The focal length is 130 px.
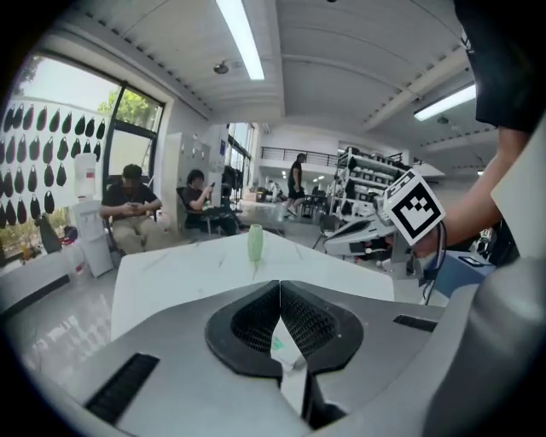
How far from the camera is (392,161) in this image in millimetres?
2140

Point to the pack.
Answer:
(287,356)

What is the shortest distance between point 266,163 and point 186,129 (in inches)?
117.53

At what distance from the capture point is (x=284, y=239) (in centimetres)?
69.7

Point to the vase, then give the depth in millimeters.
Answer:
[254, 243], 426 millimeters

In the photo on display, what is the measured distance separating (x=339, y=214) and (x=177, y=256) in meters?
2.643

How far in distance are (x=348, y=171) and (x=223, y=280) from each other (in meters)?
2.602

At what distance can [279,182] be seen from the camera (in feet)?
16.090

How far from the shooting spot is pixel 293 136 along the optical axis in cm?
433.4

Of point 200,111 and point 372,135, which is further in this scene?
point 372,135

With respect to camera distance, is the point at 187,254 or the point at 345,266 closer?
the point at 187,254

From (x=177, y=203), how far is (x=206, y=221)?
0.732 m

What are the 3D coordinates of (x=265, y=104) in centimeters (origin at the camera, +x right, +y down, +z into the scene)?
(-24.9, -247.8, 227.9)

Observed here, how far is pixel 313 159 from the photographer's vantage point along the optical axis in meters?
4.526

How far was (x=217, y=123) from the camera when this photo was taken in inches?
104.33

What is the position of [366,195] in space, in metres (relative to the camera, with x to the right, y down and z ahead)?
(1.857, -0.471, 2.352)

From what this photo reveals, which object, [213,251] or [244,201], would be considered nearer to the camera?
[213,251]

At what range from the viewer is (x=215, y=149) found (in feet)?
10.676

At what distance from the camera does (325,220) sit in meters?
2.282
